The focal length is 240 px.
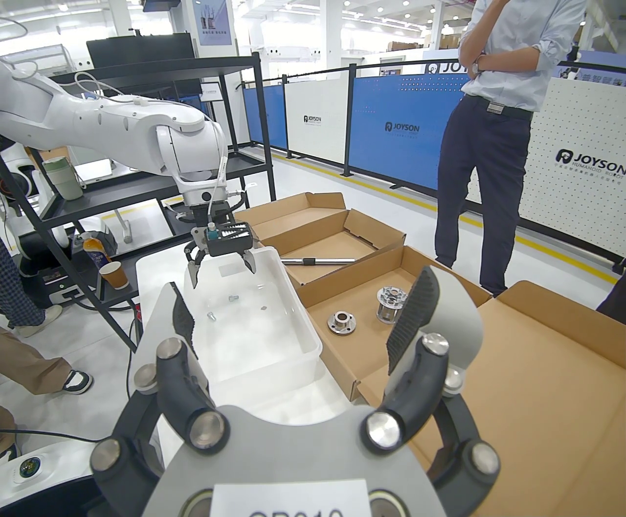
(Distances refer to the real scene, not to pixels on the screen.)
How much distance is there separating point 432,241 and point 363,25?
4.531 metres

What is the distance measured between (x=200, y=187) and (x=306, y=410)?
381 mm

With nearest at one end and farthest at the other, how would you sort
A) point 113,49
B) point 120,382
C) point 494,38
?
1. point 494,38
2. point 120,382
3. point 113,49

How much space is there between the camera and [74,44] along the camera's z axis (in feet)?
8.967

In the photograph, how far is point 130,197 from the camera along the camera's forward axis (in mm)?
739

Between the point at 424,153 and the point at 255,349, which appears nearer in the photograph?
the point at 255,349

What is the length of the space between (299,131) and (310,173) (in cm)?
68.5

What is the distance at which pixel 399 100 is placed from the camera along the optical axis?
81.74 inches

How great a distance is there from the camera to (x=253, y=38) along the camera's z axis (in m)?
3.824

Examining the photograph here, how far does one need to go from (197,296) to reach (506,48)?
1.219 metres

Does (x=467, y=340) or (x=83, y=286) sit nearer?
(x=467, y=340)

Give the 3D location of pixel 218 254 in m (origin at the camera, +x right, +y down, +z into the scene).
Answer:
(-0.135, 0.000, 0.359)

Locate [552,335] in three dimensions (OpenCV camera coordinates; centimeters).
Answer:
(40.0, 12.8, 35.3)

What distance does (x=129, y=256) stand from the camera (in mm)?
1050

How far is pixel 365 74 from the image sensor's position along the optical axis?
7.679 ft

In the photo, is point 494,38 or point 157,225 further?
point 157,225

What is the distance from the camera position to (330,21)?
3300 millimetres

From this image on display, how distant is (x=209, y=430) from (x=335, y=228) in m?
0.714

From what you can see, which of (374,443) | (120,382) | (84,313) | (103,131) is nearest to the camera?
(374,443)

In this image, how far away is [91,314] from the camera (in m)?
1.283

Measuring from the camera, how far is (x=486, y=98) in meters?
0.789

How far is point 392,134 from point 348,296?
227.4 cm

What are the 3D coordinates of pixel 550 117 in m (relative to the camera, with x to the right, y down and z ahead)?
(1.535, -0.874, 1.316)
